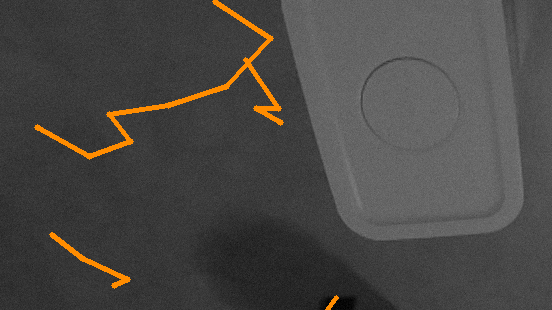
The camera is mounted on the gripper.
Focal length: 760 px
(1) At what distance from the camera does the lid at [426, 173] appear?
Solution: Roughly 15.9 inches
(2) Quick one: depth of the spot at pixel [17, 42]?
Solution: Roughly 25.9 inches
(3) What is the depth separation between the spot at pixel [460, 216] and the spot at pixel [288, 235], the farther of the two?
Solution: Roughly 10.2 inches
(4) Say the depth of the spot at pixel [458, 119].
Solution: Roughly 15.1 inches
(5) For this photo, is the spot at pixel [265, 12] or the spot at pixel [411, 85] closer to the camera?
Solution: The spot at pixel [411, 85]
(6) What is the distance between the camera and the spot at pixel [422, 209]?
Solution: Roughly 16.4 inches
